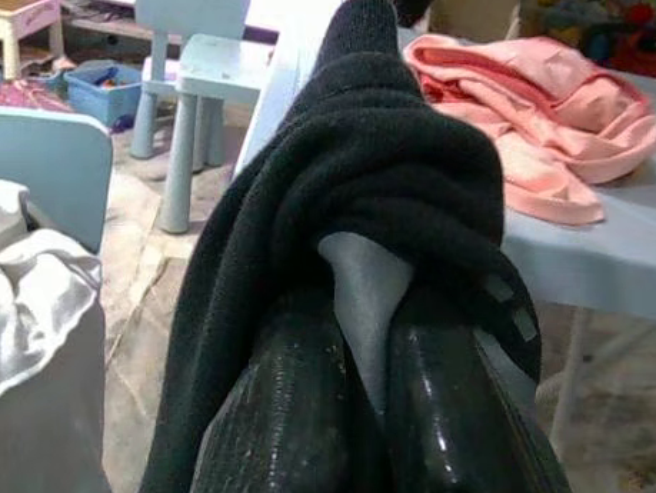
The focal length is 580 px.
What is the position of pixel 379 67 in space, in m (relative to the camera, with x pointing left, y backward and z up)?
(-0.009, -0.105, 0.032)

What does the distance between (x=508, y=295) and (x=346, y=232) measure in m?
0.027

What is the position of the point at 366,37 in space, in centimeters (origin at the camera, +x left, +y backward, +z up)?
(-0.8, -12.2, 4.3)

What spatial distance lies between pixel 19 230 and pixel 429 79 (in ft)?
1.239

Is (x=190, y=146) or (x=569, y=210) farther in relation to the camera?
(x=190, y=146)

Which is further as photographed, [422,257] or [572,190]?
[572,190]

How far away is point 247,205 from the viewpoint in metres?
0.082

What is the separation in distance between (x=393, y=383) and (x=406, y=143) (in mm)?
34

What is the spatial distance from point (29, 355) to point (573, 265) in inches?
13.64

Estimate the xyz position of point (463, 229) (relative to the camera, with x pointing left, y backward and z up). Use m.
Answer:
(-0.019, -0.083, 0.002)

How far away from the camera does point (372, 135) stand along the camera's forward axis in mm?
81

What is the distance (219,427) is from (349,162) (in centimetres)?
3.9

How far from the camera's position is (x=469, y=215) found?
3.39 inches

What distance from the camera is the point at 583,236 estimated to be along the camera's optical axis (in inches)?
13.37

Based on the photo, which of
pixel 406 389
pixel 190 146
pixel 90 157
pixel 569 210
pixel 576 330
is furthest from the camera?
pixel 190 146

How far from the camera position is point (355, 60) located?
108mm

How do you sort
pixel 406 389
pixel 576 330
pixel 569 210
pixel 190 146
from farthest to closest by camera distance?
1. pixel 190 146
2. pixel 576 330
3. pixel 569 210
4. pixel 406 389

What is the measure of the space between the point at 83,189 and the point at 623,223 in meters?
0.530

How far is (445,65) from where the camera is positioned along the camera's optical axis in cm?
54.0

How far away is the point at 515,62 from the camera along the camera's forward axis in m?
0.488

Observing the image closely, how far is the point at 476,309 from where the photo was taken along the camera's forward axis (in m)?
0.084

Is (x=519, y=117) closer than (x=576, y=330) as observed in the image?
Yes

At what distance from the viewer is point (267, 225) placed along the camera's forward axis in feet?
0.264
